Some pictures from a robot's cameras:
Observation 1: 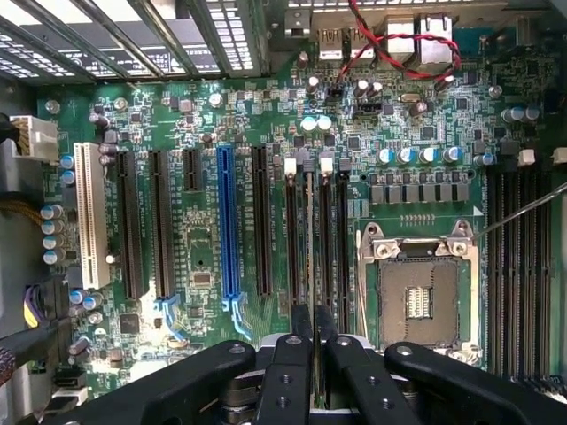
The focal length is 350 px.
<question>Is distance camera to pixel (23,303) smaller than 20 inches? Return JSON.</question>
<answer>{"value": true}</answer>
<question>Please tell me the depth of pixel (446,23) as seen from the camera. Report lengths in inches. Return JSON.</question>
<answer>{"value_in": 7.1}</answer>
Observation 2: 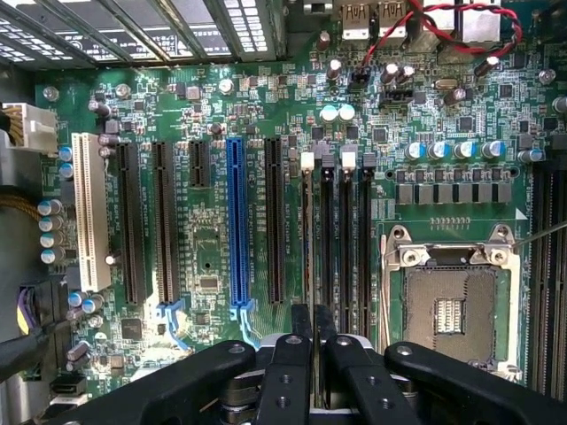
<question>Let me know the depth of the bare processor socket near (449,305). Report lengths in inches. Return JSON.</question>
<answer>{"value_in": 7.6}</answer>
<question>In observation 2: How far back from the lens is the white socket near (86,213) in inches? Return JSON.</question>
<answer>{"value_in": 7.4}</answer>
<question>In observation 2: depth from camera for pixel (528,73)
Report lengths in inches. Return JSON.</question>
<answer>{"value_in": 7.2}</answer>
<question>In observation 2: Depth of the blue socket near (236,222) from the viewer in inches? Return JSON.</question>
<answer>{"value_in": 7.4}</answer>
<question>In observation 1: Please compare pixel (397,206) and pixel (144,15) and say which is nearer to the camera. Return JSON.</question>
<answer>{"value": "pixel (144,15)"}</answer>
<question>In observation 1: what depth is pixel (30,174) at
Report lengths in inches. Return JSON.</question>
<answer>{"value_in": 8.2}</answer>
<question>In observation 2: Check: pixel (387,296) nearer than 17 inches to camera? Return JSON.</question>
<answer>{"value": true}</answer>
